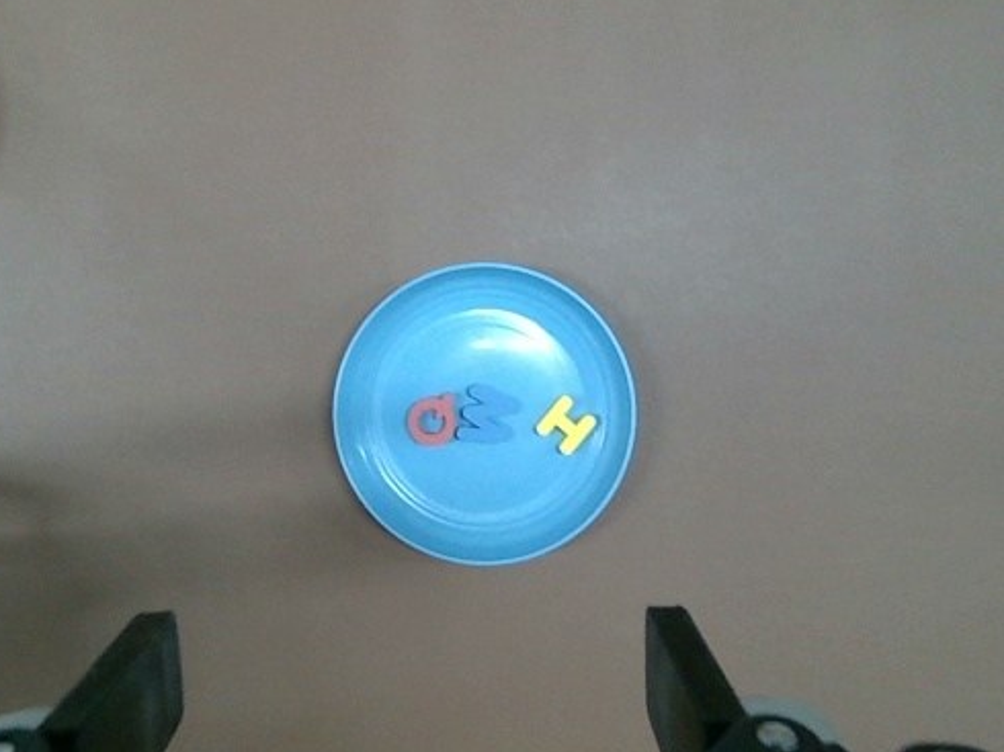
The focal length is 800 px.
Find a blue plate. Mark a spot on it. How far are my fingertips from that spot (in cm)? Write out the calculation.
Where the fingertips would meet: at (415, 620), depth ≈ 16.4 cm
Blue plate: at (484, 384), depth ≈ 53.4 cm
Forward = object depth - fingertip depth = 53.4 - 16.4 = 37.0 cm
Right of the fingertips ≈ 2.2 cm
Down from the fingertips ≈ -2.4 cm
Distance = √(forward² + right² + down²) = √(37.0² + 2.2² + (-2.4)²) = 37.1 cm
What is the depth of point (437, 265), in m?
0.541
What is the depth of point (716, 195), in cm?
53.3
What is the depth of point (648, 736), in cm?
54.1
